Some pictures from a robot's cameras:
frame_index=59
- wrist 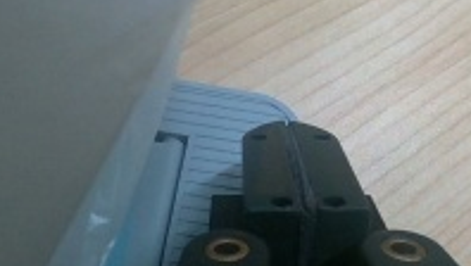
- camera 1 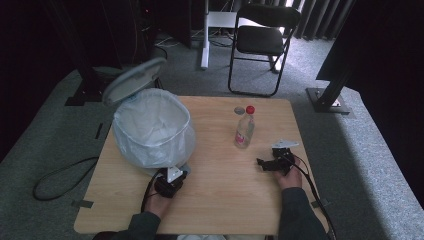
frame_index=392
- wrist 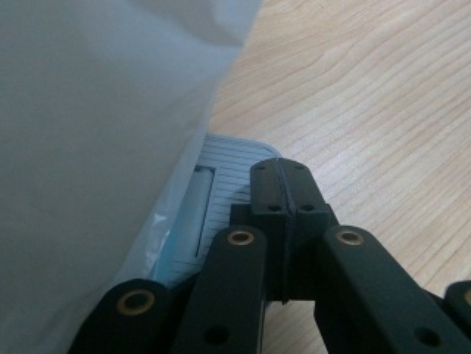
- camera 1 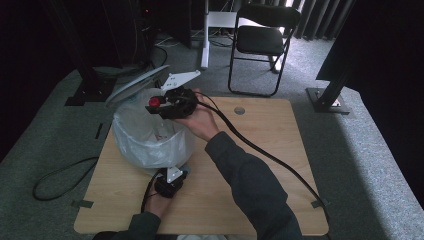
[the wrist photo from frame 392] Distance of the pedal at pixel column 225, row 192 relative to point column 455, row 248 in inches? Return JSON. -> {"answer_in": 3.4}
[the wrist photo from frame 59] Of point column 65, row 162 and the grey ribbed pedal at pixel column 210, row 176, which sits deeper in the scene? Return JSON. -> {"answer": "point column 65, row 162"}
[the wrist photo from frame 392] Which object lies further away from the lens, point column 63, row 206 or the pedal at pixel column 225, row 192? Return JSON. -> {"answer": "point column 63, row 206"}
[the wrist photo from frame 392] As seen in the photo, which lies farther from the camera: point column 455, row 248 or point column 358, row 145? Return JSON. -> {"answer": "point column 358, row 145"}
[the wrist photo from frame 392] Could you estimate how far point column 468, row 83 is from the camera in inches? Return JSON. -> {"answer_in": 6.2}
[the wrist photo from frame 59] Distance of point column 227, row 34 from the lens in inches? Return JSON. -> {"answer_in": 6.6}
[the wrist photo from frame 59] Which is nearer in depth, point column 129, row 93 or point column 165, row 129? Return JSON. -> {"answer": "point column 165, row 129"}
